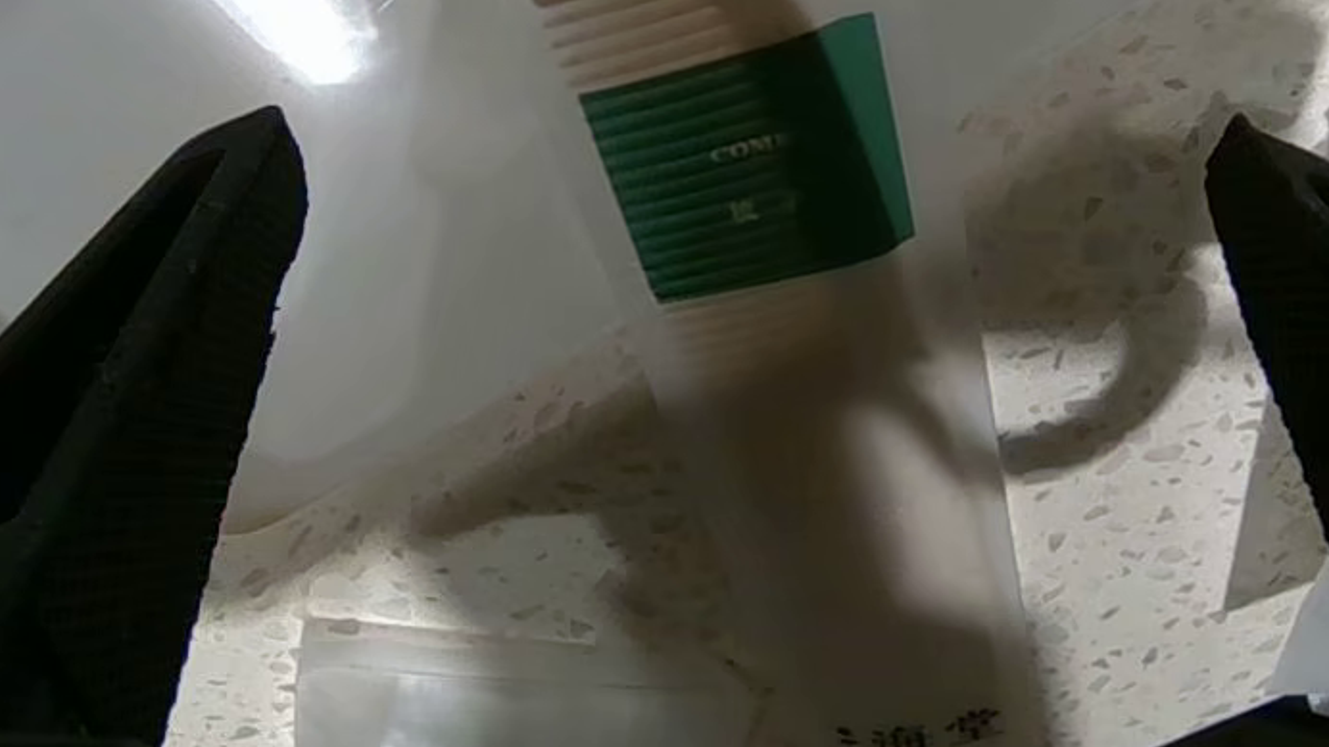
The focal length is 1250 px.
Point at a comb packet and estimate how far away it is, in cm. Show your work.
Pixel: (751, 173)
Endpoints: (569, 193), (948, 129)
Size in pixels = √((948 - 569)² + (193 - 129)²) = 384 px
Actual size ≈ 3.9 cm
Depth = focal length × actual size / size in pixels = 1250 × 3.9 / 384 = 12.7 cm
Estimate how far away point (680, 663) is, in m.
0.181
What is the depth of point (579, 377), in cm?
15.6
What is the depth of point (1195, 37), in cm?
12.6
